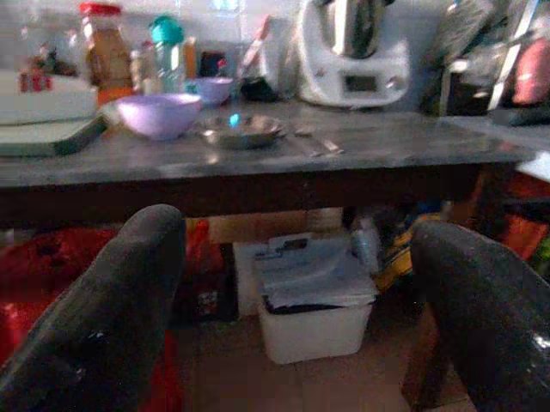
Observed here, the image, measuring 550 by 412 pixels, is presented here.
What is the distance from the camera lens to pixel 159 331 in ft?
0.262

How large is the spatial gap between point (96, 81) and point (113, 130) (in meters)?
0.396

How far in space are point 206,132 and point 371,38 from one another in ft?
1.952

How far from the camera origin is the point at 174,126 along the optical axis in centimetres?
60.3

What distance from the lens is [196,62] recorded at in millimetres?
1022

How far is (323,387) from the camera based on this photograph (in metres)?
0.982

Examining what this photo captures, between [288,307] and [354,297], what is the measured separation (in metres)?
0.186

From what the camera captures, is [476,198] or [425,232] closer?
[425,232]

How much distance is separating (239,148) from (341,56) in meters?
0.527

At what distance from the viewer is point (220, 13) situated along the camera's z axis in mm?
1061

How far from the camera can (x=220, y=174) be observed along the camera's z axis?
51.1 cm

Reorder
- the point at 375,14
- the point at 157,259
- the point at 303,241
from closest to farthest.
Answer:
1. the point at 157,259
2. the point at 375,14
3. the point at 303,241

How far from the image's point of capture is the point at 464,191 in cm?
62.9

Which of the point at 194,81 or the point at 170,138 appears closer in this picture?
the point at 170,138

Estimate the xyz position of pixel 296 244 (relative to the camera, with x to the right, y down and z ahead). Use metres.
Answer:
(0.059, 0.122, 1.099)

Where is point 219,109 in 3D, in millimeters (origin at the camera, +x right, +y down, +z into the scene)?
(-152, -250, 912)

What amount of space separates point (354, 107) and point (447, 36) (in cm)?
43.0

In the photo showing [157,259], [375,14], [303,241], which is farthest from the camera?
[303,241]

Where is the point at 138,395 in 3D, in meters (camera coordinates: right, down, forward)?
(-0.028, 0.039, 0.071)

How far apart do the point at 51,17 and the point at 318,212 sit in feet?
3.045

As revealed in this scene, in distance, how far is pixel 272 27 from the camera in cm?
108.7

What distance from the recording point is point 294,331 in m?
1.015

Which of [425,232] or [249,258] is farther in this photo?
[249,258]
